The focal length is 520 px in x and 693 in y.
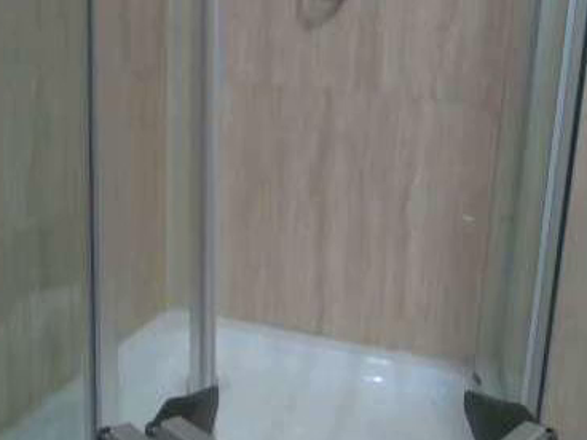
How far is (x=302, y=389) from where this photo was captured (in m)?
1.12

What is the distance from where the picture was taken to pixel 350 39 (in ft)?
3.78

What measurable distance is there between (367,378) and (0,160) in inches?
33.08

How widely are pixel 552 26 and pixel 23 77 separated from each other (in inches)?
26.44

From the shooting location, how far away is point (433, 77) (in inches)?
43.98

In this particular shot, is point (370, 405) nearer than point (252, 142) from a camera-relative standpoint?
Yes

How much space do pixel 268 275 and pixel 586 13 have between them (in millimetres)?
784

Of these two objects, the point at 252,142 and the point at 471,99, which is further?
the point at 252,142

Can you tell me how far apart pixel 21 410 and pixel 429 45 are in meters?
0.92

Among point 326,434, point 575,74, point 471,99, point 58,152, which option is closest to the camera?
point 58,152

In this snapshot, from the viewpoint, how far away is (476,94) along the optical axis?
1.10m

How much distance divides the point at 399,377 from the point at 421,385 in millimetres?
50

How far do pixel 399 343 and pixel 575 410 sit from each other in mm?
396

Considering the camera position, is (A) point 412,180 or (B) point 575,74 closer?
(B) point 575,74

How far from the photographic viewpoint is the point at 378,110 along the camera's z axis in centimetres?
115.2

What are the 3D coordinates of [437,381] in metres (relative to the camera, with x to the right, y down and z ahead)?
(0.318, 0.264, 1.117)

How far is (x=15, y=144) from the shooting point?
1.642ft

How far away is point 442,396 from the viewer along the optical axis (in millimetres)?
1089

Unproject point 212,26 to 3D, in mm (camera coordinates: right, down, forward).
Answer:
(-71, -131, 476)

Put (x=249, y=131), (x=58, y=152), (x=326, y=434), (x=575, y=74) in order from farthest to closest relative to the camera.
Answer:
(x=249, y=131), (x=326, y=434), (x=575, y=74), (x=58, y=152)

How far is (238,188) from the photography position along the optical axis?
49.12 inches

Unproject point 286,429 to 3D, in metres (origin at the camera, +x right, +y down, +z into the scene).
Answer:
(-0.010, 0.304, 1.004)

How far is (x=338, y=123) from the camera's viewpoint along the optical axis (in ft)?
3.86
